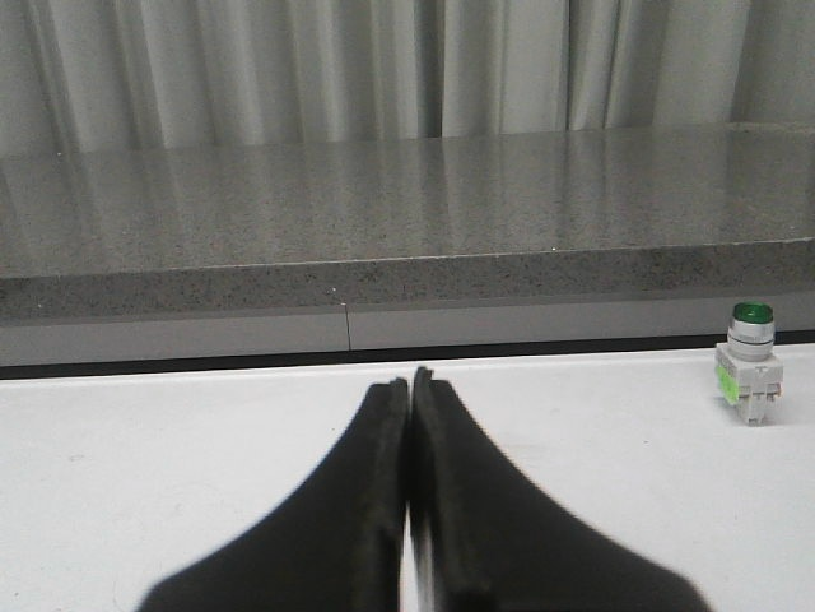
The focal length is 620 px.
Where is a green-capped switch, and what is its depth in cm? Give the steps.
Location: (750, 362)
Opposite edges: (748, 301), (748, 423)
Size in pixels = 423 - 301 = 122 px
Real size ≈ 8.4 cm
Depth = focal length * real size / size in pixels = 620 * 8.4 / 122 = 42.7 cm
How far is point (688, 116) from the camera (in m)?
1.11
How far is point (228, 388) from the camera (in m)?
0.53
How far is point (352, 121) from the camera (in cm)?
108.1
